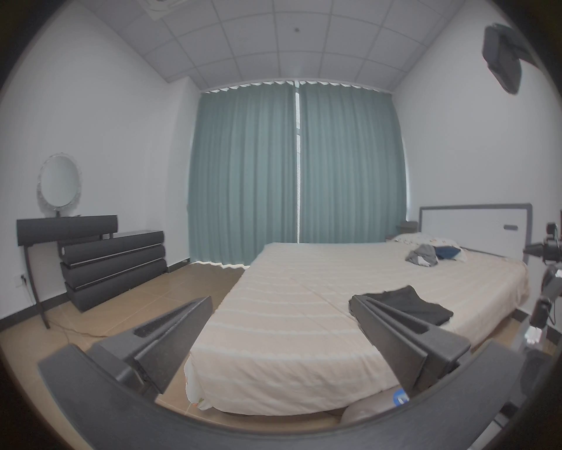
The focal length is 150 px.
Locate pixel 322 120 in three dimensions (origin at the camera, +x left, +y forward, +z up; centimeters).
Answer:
(-61.2, 187.2, 151.2)

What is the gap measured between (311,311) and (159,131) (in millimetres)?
2677

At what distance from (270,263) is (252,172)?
1473mm

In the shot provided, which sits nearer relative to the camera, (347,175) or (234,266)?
(347,175)

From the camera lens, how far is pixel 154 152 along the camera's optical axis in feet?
5.257

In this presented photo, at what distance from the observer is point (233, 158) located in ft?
6.647

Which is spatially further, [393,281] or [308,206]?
[308,206]

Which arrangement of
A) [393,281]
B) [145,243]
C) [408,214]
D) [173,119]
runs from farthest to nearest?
1. [408,214]
2. [173,119]
3. [145,243]
4. [393,281]

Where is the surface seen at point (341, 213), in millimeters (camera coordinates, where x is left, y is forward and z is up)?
(-821, 1946, 162)

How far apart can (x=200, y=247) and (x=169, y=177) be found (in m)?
1.113

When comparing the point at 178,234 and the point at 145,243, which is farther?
the point at 178,234

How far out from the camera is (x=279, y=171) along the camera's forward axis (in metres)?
1.972

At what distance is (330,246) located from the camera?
152.4 centimetres

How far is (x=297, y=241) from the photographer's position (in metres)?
2.009

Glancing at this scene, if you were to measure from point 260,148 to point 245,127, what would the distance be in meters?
0.440

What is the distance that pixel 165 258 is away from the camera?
1.692 meters

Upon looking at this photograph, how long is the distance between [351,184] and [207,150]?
2.172 metres

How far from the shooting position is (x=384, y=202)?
75.00 inches

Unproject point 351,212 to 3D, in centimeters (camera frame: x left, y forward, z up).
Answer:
(-96.5, 193.7, 17.1)

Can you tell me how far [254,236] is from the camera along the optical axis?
2069 millimetres

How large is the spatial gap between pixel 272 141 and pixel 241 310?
6.872 feet

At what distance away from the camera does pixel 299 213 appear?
78.14 inches

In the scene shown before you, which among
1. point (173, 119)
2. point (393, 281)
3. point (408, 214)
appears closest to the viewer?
point (393, 281)
